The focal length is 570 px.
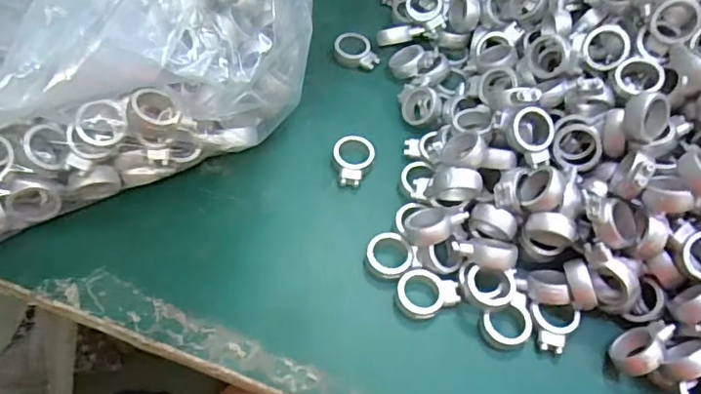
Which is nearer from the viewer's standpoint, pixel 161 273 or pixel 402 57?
pixel 161 273

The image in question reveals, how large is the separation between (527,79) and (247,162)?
0.605 feet

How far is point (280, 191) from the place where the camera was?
339mm

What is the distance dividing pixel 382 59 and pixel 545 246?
0.576 feet

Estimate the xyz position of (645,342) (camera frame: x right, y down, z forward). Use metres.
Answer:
(0.149, 0.074, 0.286)

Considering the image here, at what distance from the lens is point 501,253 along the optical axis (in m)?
0.30

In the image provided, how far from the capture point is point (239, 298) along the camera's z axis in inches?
11.88

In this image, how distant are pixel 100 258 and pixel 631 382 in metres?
0.29

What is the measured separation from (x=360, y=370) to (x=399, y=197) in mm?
109

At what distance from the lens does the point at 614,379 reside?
295mm

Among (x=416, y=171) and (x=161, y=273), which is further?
(x=416, y=171)

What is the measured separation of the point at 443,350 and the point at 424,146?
0.418 ft

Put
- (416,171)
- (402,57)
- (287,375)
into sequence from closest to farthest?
(287,375) < (416,171) < (402,57)

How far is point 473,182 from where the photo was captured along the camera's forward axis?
306mm

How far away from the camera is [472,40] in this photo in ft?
1.32

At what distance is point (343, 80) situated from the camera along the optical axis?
0.40m

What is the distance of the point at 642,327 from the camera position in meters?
0.30

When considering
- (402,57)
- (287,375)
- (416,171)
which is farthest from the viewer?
(402,57)

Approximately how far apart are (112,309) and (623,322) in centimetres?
27.2

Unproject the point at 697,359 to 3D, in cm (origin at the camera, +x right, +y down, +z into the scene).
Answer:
(16.8, 7.9, 27.4)

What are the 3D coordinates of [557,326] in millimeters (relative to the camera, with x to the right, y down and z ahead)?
(112, 70, 306)

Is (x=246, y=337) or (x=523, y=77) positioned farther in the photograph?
(x=523, y=77)

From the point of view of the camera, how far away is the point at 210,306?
0.30 m
